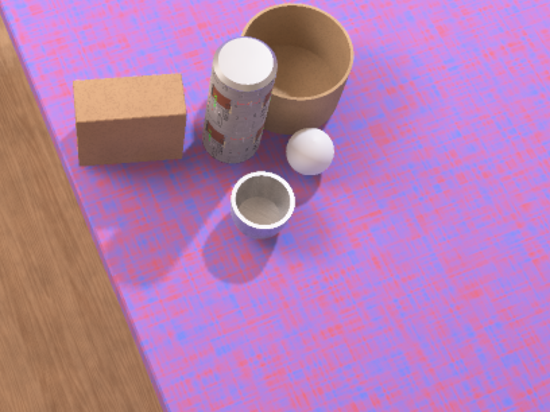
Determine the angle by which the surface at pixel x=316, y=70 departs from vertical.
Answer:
90°.
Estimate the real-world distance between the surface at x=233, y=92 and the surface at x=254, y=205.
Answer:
131 mm.
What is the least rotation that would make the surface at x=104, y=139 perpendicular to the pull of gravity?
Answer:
90°.
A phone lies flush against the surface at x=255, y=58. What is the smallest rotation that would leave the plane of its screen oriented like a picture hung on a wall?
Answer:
90°.
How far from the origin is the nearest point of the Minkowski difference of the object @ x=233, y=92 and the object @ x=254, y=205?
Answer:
28 mm.
